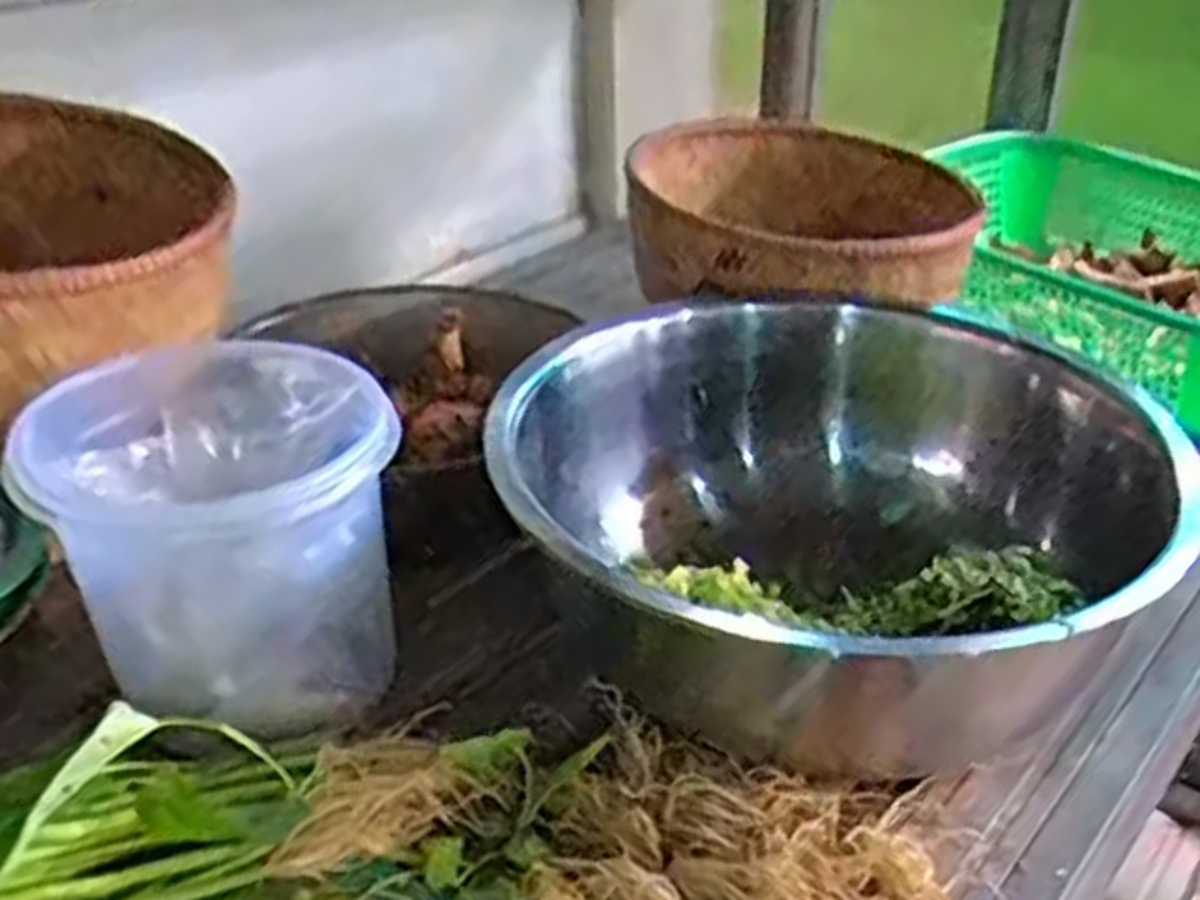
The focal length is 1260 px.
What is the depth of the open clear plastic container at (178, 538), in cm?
66.7
